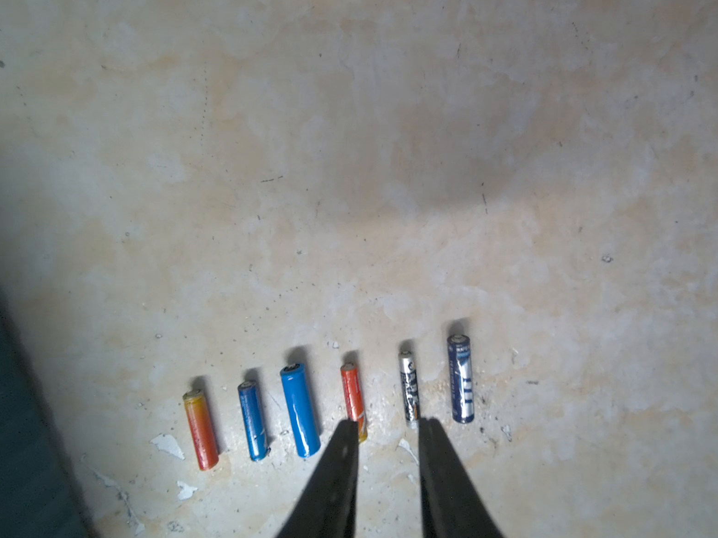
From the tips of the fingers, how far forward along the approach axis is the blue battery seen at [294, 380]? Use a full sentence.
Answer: Depth-wise, along the approach, the blue battery seen at [294, 380] lies in front of the fingers by 6.5 cm.
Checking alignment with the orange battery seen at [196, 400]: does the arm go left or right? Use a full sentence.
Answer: With the gripper as reference, the orange battery seen at [196, 400] sits to the left.
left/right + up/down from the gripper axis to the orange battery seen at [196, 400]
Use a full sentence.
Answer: To center the orange battery seen at [196, 400] on the tool axis, the gripper moves 10.2 cm left and 5.6 cm down.
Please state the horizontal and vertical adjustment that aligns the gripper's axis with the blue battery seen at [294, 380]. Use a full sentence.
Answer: To line the gripper up with the blue battery seen at [294, 380] in its own frame, it should move 4.6 cm left and 4.6 cm down.
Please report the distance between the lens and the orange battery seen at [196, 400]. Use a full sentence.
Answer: Measured from the camera, the orange battery seen at [196, 400] is 17.5 cm away.
